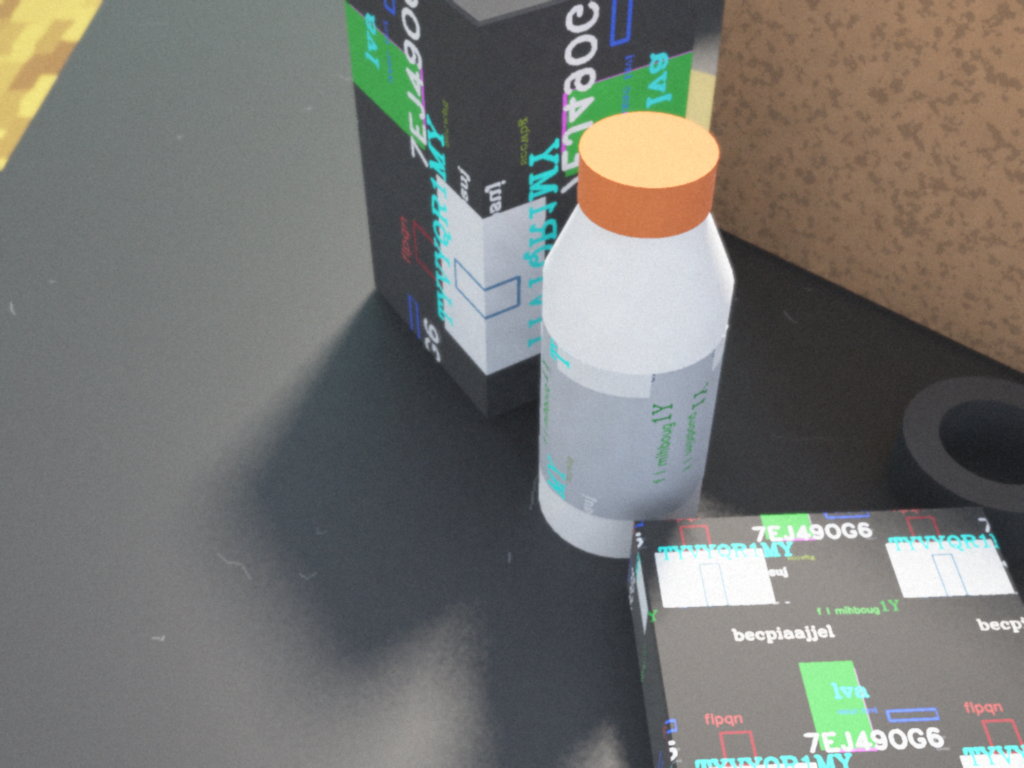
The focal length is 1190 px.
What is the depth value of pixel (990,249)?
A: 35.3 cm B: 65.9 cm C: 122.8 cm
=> A
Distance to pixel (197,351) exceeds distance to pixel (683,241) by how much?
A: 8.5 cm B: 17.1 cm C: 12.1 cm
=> C
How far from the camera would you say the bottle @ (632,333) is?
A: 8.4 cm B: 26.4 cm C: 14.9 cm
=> B
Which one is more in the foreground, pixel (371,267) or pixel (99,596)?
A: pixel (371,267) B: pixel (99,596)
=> B
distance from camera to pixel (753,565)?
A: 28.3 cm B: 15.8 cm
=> A
